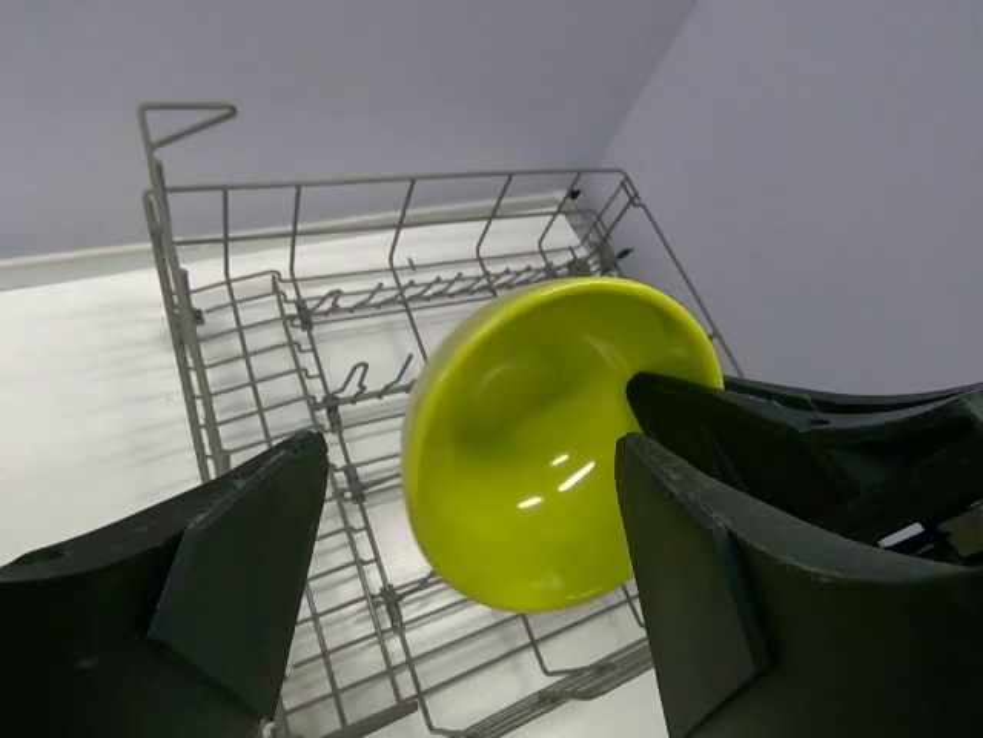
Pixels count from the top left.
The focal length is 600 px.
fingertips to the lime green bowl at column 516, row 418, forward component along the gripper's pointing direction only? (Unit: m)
0.050 m ahead.

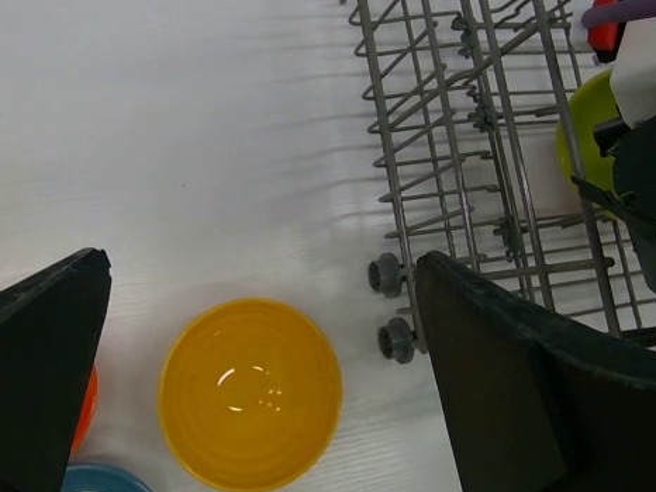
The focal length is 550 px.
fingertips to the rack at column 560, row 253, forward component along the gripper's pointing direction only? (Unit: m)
0.184 m ahead.

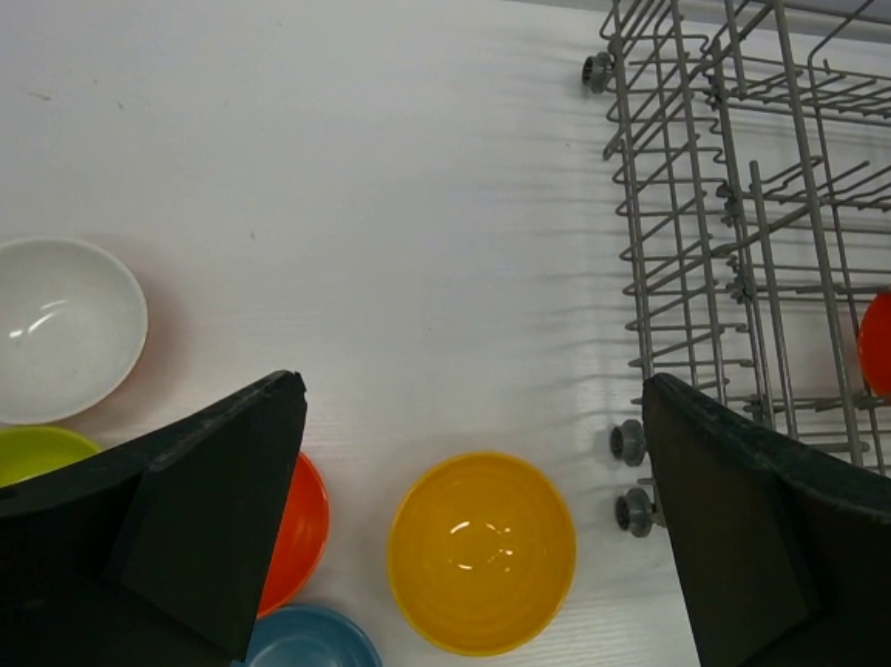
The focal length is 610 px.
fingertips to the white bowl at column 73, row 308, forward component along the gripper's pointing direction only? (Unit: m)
0.173 m ahead.

